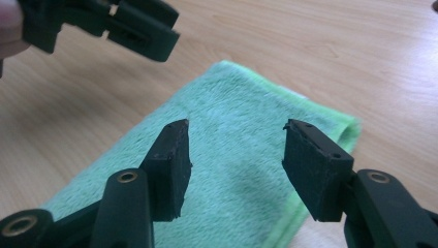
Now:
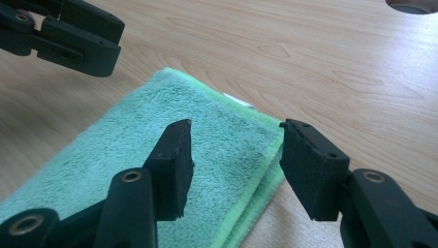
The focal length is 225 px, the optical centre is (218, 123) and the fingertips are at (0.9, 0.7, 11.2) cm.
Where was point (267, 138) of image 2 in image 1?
[327, 128]
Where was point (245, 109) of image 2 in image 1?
[303, 100]
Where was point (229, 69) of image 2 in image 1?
[279, 66]
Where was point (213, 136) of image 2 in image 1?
[273, 124]
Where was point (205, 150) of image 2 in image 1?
[266, 136]
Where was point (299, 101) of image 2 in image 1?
[349, 98]
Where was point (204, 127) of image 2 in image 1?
[263, 115]
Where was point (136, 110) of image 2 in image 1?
[199, 96]
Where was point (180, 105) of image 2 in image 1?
[239, 95]
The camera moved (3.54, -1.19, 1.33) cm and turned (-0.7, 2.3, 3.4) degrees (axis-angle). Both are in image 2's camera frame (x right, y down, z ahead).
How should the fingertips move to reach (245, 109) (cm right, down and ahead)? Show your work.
In image 1: (303, 100)
Lens distortion: small
Corrected for the turn = (303, 100) rotated by (0.7, -2.3, -3.4) degrees = (291, 93)
Parallax in x = 291 - 245 = 46 px
Pixels from centre = 291 - 218 = 73 px
Depth = (focal length × move right - pixels from centre × move ahead) / parallax = (225 × 3.54 - 73 × 1.33) / 46 = (796.5 - 97.09) / 46 = 699.41 / 46 = 15.2 cm
Right of the camera = (x - centre x) × depth / focal length = (245 - 218) × 15.2 / 225 = 1.8 cm
Down from the camera = (y - centre y) × depth / focal length = (109 - 123) × 15.2 / 225 = -0.9 cm
Offset = (right, down, depth) - fingertips = (1.8, -0.9, 15.2) - (0.9, 0.7, 11.2) = (0.9, -1.6, 4.0) cm
If I closed now, would that point be between the fingertips? no
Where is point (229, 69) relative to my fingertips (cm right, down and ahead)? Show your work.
In image 1: (279, 66)
Lens distortion: small
Corrected for the turn = (279, 66) rotated by (0.7, -2.3, -3.4) degrees = (266, 60)
Parallax in x = 266 - 229 = 37 px
Pixels from centre = 266 - 218 = 48 px
Depth = (focal length × move right - pixels from centre × move ahead) / parallax = (225 × 3.54 - 48 × 1.33) / 37 = (796.5 - 63.84) / 37 = 732.66 / 37 = 19.8 cm
Right of the camera = (x - centre x) × depth / focal length = (229 - 218) × 19.8 / 225 = 1.0 cm
Down from the camera = (y - centre y) × depth / focal length = (69 - 123) × 19.8 / 225 = -4.8 cm
Offset = (right, down, depth) - fingertips = (1.0, -4.8, 19.8) - (0.9, 0.7, 11.2) = (0.1, -5.5, 8.6) cm
If I closed now, would that point be between the fingertips? no
